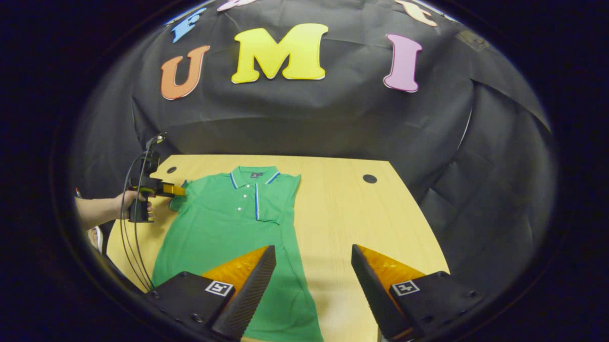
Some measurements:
### Figure out whether point <428, 180> or point <228, 107> is nearer the camera.
point <228, 107>

### Estimate depth: point <317, 168>. Use centimeters.
61.5

### How much distance separates the camera from point <328, 171>? Use centimeters.
60.6

### Estimate the real-world distance between point <358, 159> and point <228, 107>. Use centimeters.
60.0

### Depth-wise, which is further back, point <330, 59> or point <358, 159>?
point <358, 159>

